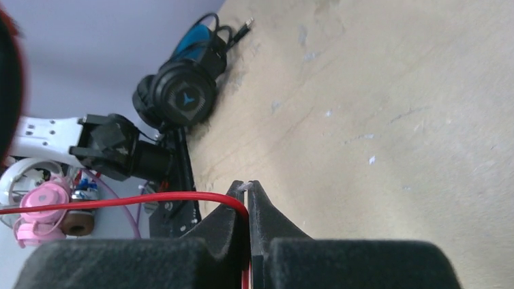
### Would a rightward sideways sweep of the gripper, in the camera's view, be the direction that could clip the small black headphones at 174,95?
no

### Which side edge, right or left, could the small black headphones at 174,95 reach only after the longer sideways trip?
right

